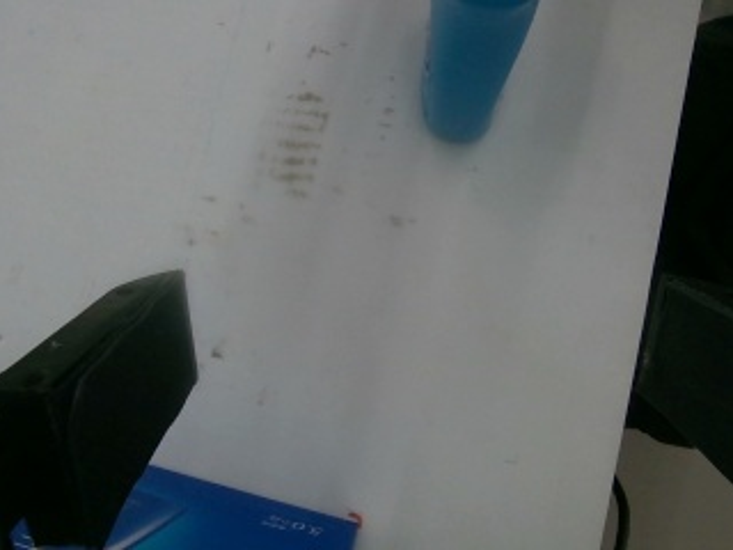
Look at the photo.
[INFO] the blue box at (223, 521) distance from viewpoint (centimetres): 26.7
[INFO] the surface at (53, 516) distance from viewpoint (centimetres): 6.3
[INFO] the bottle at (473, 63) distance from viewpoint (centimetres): 22.2
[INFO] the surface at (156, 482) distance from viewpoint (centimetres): 29.4
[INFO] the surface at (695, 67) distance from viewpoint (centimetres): 41.1
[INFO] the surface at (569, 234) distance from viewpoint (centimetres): 31.4
